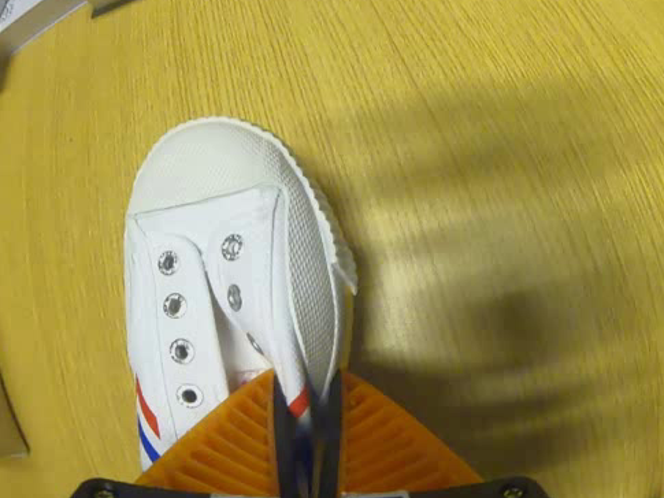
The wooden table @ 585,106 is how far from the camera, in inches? 7.5 inches
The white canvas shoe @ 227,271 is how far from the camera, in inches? 5.5 inches
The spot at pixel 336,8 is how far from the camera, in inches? 9.2 inches
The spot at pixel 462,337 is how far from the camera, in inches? 7.7 inches
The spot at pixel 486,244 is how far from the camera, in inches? 7.8 inches
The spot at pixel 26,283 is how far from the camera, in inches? 10.7 inches
